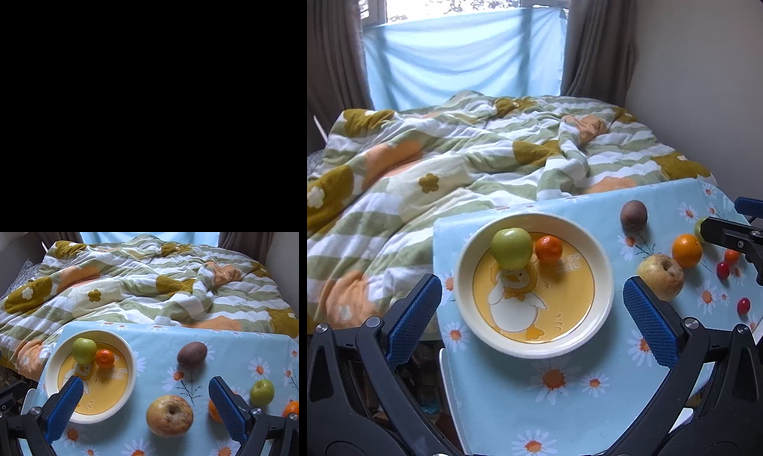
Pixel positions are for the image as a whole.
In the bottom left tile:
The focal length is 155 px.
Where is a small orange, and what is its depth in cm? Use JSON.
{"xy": [104, 358], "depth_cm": 28.6}
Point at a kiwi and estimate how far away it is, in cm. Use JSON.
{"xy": [191, 356], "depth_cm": 27.6}
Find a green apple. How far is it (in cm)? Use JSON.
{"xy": [84, 350], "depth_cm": 28.8}
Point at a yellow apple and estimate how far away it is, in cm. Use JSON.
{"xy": [169, 415], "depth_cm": 19.9}
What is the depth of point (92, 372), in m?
0.30
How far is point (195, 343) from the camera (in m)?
0.29
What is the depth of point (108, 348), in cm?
33.3
